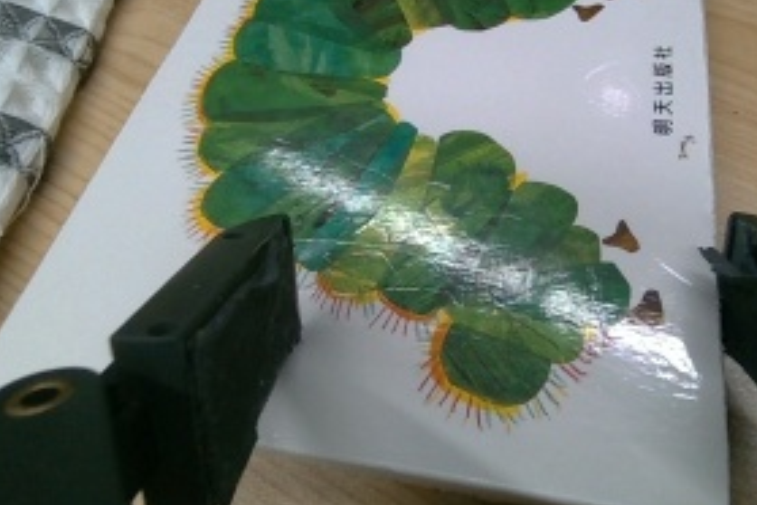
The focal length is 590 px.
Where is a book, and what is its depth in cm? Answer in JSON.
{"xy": [427, 88], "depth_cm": 12.7}
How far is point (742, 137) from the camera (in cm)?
13.1
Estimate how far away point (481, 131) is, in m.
0.115
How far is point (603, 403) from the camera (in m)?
0.084
